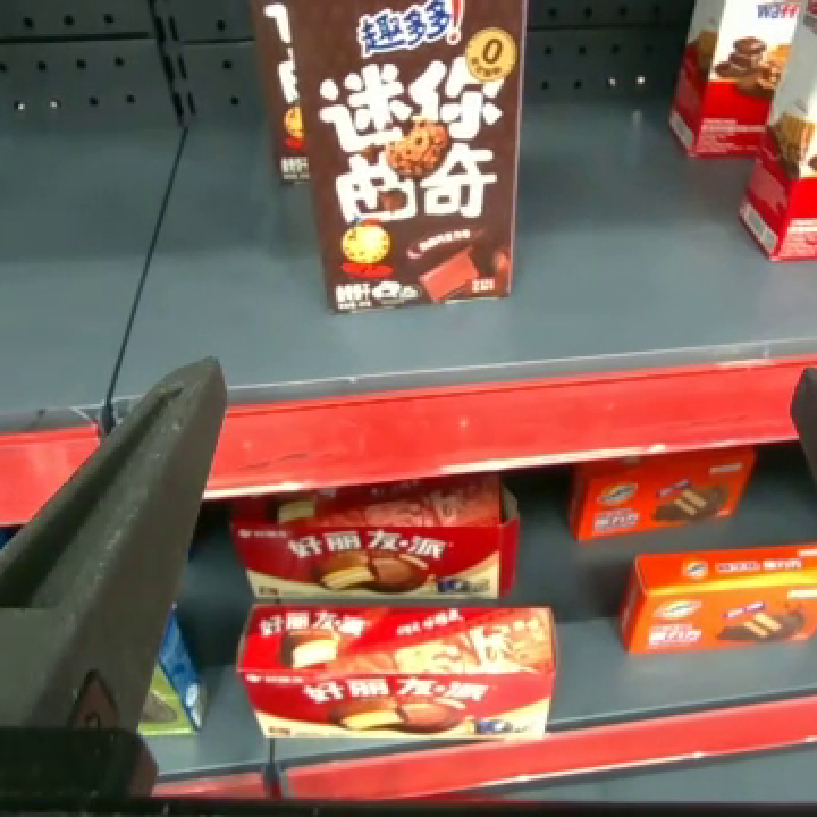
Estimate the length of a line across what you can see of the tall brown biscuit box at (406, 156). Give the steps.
Actual span ≈ 8.8 cm
Edge pixels: (309, 156), (516, 156)
Apparent span = 516 - 309 = 207 px
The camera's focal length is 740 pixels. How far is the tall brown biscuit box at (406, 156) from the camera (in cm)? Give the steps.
Depth = focal length · actual span / apparent span = 740 · 8.8 / 207 = 31.5 cm
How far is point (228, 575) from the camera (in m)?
0.72
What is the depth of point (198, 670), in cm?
66.1
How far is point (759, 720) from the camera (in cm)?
67.5
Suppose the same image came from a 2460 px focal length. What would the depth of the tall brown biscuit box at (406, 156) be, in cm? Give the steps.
Depth = focal length · actual span / apparent span = 2460 · 8.8 / 207 = 104.6 cm
